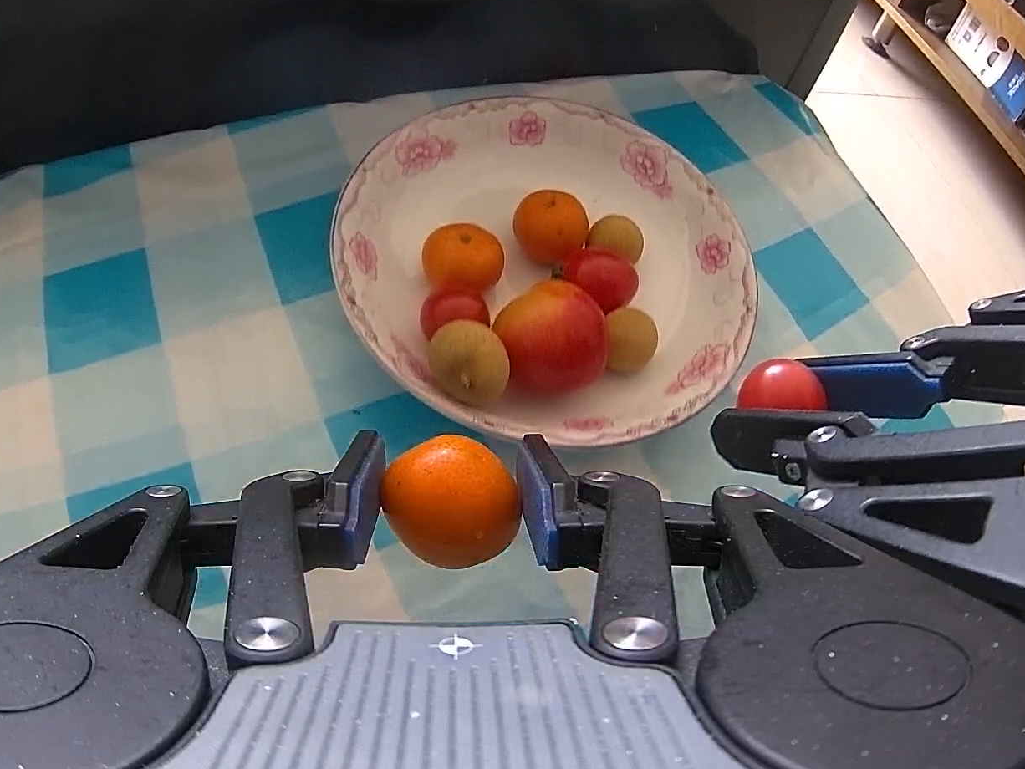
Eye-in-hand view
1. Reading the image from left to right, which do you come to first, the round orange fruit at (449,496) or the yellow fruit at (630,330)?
the round orange fruit
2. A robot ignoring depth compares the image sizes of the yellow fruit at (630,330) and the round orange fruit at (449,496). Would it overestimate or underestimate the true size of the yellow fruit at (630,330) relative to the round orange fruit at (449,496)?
underestimate
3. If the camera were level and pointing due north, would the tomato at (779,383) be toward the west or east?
east
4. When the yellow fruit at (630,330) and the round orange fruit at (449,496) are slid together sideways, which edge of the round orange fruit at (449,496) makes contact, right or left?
right
